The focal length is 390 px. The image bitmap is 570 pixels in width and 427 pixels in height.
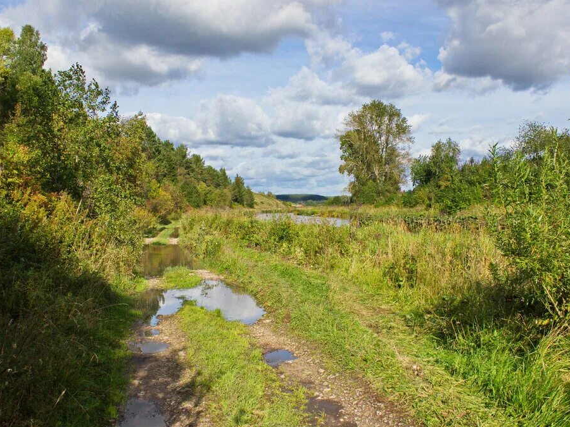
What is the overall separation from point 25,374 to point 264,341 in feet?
13.9

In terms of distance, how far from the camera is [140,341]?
7.33m

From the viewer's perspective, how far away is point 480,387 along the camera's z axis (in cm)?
431

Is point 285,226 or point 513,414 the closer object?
point 513,414

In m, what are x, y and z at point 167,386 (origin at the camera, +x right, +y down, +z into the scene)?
(-1.61, 2.39, 5.37)

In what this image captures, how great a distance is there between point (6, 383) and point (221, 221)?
2057 centimetres

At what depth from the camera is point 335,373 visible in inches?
218

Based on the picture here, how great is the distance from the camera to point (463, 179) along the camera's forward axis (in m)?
29.7

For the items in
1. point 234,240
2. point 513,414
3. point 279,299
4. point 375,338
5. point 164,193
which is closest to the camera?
point 513,414

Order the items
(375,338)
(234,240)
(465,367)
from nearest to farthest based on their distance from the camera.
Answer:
(465,367), (375,338), (234,240)

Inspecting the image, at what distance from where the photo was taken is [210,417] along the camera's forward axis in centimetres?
440

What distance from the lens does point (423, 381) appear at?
15.4 ft

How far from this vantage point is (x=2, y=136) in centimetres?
2354

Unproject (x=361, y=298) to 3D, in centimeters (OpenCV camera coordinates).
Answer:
(172, 193, 875)

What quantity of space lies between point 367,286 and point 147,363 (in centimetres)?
542

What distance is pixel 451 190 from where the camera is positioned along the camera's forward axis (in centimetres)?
2672

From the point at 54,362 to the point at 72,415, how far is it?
65 centimetres

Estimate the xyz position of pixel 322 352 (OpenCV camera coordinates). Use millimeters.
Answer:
(618, 2266, 6318)

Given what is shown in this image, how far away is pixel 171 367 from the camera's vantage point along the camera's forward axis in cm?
604

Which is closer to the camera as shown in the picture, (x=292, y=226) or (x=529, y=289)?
(x=529, y=289)

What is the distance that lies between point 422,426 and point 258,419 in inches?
68.9

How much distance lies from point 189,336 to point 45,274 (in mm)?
2671
